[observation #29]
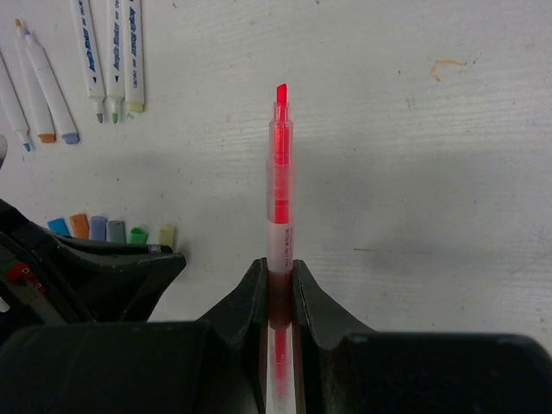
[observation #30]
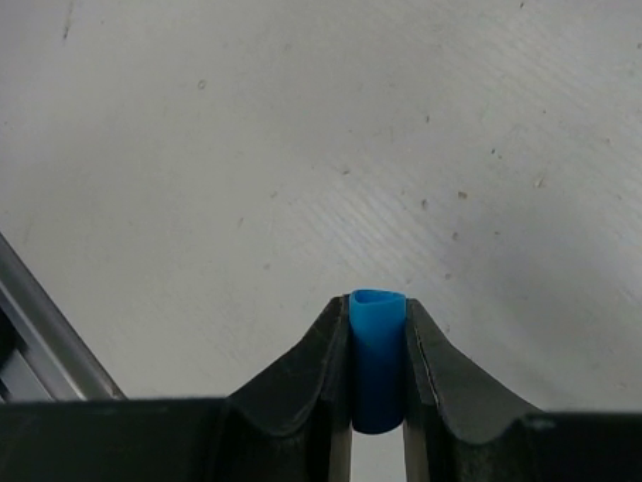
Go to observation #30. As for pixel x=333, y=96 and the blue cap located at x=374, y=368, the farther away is pixel x=333, y=96.
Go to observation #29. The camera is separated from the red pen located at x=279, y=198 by 11.3 centimetres.
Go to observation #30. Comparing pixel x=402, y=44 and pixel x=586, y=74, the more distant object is pixel x=402, y=44.
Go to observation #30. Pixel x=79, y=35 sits 30.1 centimetres from the camera.
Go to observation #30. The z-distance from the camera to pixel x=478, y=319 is 20.8 centimetres.
